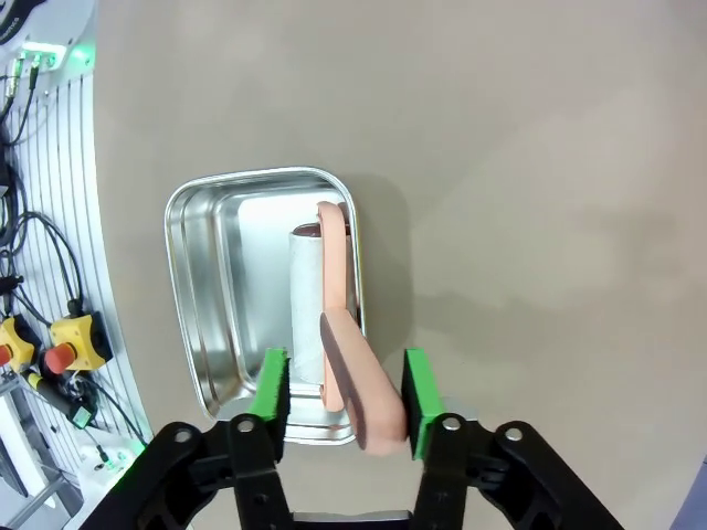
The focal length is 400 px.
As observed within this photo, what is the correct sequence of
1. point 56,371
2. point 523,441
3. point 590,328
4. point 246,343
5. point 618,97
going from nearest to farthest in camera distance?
point 523,441, point 618,97, point 590,328, point 246,343, point 56,371

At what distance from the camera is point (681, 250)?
9.40 inches

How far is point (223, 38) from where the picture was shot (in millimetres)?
261

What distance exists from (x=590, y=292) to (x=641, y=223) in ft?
0.217

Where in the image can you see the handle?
(356, 398)

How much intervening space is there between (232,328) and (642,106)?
0.363m

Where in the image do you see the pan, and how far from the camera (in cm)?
[199,299], 27.7 cm

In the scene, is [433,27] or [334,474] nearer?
[433,27]

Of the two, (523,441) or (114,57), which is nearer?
(523,441)

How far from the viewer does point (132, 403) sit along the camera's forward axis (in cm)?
56.0

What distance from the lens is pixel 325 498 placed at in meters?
0.347

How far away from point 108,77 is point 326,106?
21.2 cm

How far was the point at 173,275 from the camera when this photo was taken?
9.82 inches

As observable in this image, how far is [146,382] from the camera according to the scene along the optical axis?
1.144ft

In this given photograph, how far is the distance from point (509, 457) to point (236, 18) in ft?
1.056

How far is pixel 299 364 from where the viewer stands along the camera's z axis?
0.863ft

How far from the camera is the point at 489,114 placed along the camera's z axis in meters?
0.246

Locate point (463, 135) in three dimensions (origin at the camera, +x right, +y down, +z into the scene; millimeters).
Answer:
(73, -91, 252)

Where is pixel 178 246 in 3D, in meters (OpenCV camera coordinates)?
(-0.120, -0.016, 0.253)
